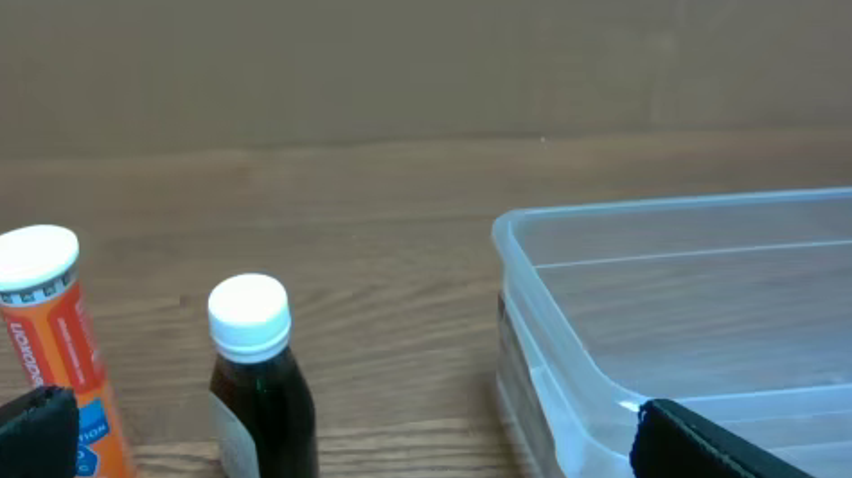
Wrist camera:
Estimate the distance from the fingertips to the container @ column 22, row 266. I need it in mm. Digits only. 149
What's the along-axis gap between the gripper tips and the bottle @ column 263, row 399, in mm? Digits only. 96
To get my fingers lined up with the bottle @ column 263, row 399, which way and how far do I move sideways, in mm? left by 34
